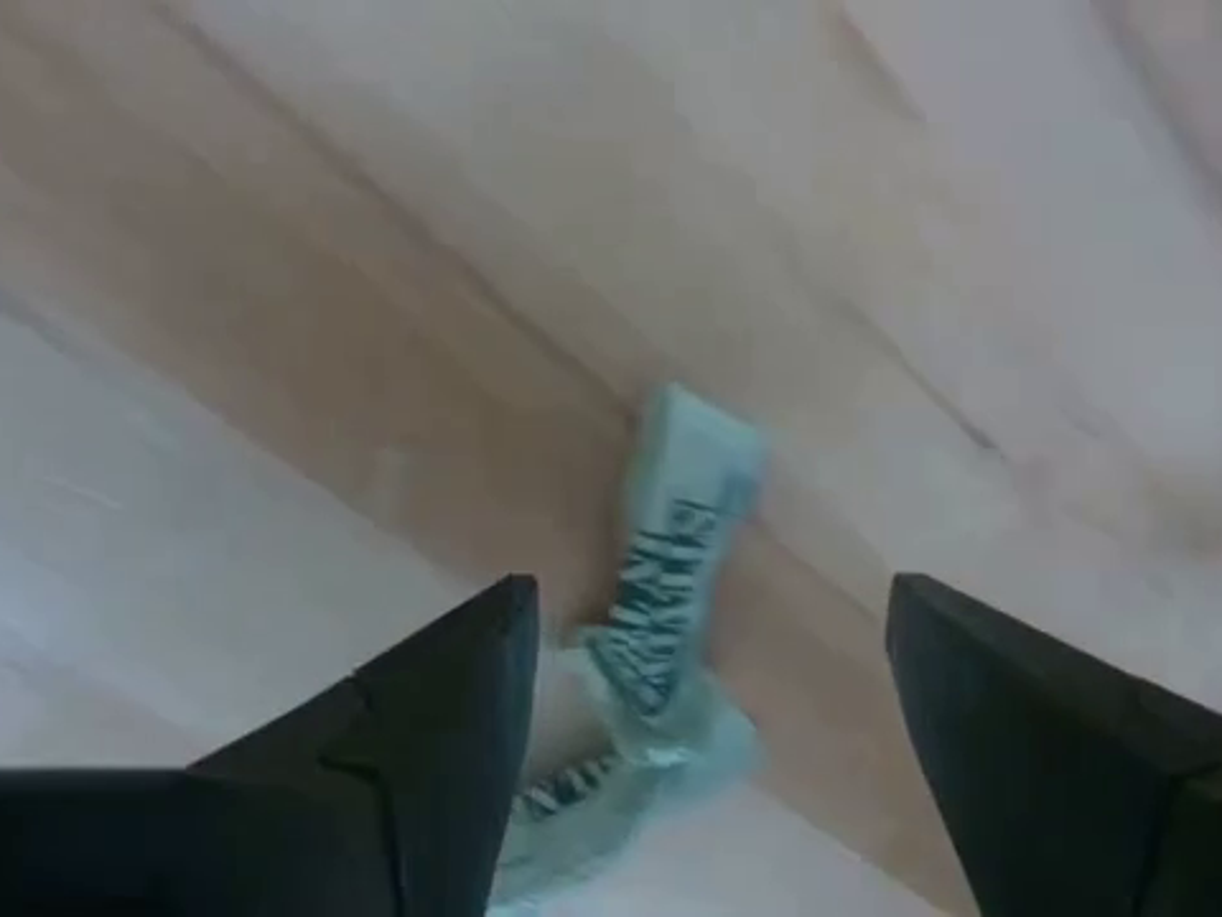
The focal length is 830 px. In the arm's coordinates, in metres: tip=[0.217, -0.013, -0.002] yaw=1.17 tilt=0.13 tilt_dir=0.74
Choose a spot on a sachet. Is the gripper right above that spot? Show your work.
Sachet: at (670, 574)
Going straight down, the gripper lands at: (703, 564)
Gap right in the image ≈ -0.004 m
Gap up in the image ≈ -0.001 m
Image right, in the arm's axes = (cos(yaw), sin(yaw)) = (cos(1.17), sin(1.17)) = (0.390, 0.921)
Image up, in the arm's axes = (-sin(yaw), cos(yaw)) = (-0.921, 0.390)
Move = gap right * image right + gap up * image up = -0.004 * (0.390, 0.921) + (-0.001) * (-0.921, 0.390) = (-0.001, -0.004) m
Target = tip + move = (0.217, -0.013) + (-0.001, -0.004) = (0.216, -0.017) m
Length of the move = sqrt((-0.001)^2 + (-0.004)^2) = 0.004 m
Lined up (within 0.02 m)? 0.004 < 0.02, so yes
